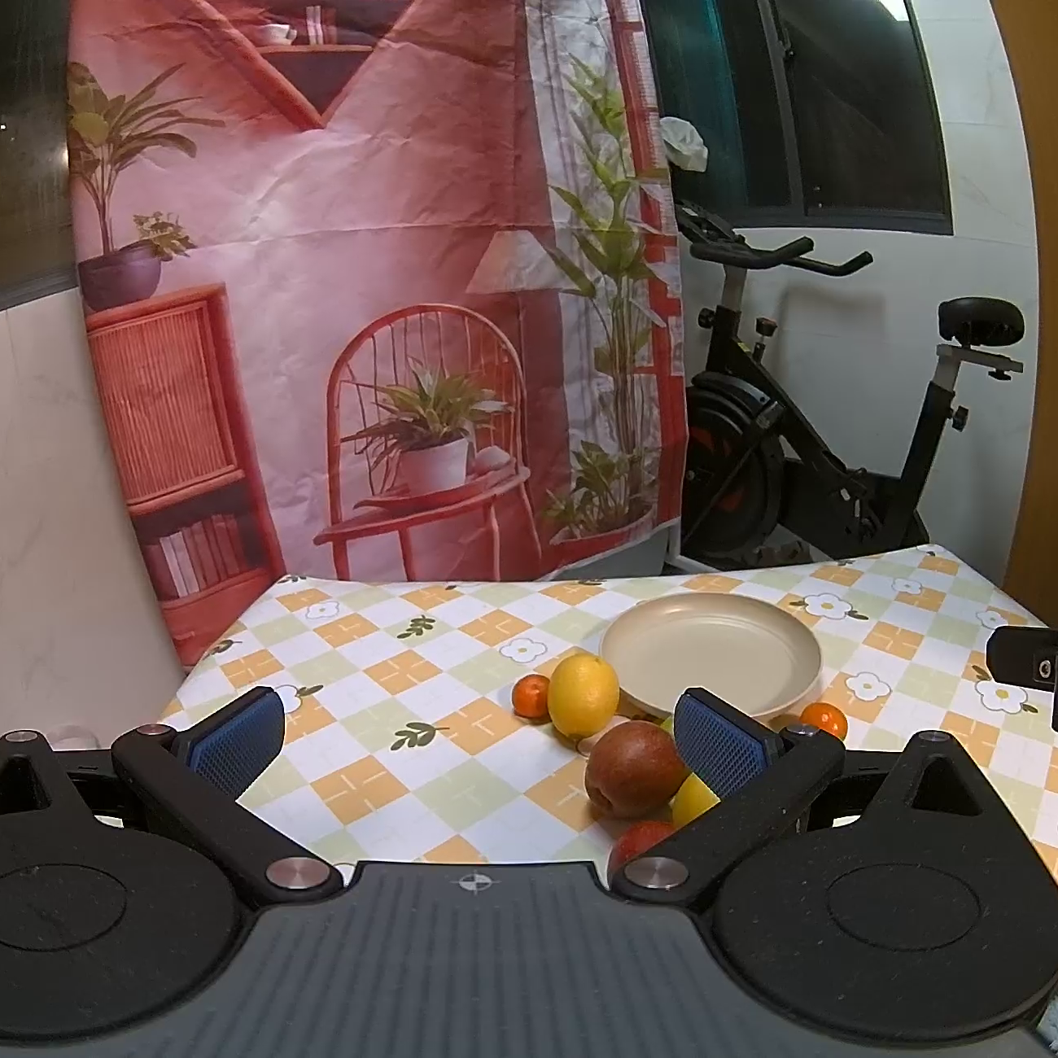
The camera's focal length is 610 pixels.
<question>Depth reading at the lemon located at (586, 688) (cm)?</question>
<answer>about 43 centimeters</answer>
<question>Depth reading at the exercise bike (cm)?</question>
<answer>about 145 centimeters</answer>
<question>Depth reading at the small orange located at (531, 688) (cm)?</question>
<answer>about 47 centimeters</answer>
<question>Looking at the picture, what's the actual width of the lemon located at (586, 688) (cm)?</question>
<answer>about 5 centimeters</answer>
